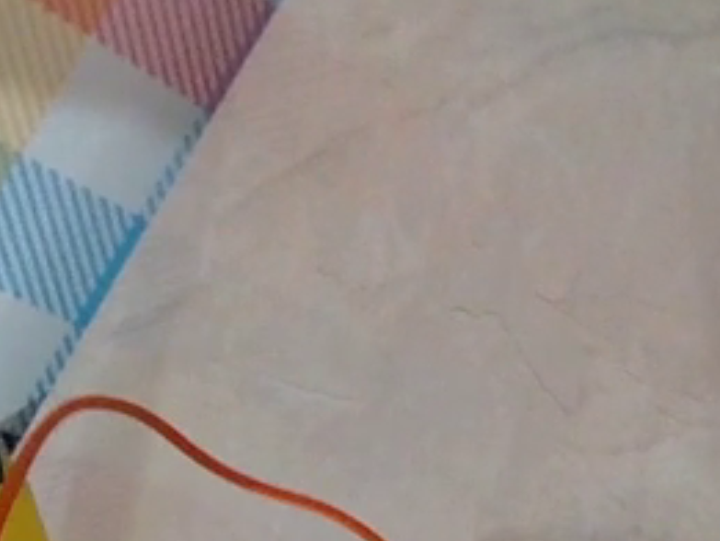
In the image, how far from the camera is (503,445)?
0.356 meters

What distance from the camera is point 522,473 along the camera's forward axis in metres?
0.343

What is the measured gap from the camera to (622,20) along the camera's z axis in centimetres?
41.4

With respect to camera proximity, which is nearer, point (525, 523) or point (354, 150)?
point (525, 523)

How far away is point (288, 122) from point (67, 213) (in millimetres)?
212

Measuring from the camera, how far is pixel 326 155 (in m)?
0.555

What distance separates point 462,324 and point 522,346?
3.8cm

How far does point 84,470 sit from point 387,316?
9.87 inches

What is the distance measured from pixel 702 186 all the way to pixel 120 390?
0.384 meters

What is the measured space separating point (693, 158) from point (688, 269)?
42 mm

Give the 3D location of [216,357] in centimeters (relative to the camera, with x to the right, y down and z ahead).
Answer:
(-7.0, 4.4, 54.8)

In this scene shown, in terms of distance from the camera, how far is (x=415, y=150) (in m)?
0.491

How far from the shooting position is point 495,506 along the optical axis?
34.6 cm

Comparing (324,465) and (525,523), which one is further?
(324,465)

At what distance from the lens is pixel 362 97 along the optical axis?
55.4 cm

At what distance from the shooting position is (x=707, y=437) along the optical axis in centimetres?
29.3

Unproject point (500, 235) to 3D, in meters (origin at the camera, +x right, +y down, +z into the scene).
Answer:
(0.054, -0.013, 0.411)

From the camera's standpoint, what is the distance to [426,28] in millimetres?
535

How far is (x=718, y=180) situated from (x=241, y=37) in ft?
1.611

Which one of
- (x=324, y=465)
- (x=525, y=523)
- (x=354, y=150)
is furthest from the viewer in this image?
(x=354, y=150)

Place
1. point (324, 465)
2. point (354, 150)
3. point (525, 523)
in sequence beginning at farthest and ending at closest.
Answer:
point (354, 150) → point (324, 465) → point (525, 523)

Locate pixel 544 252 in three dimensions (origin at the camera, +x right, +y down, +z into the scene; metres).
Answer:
(0.067, -0.006, 0.386)
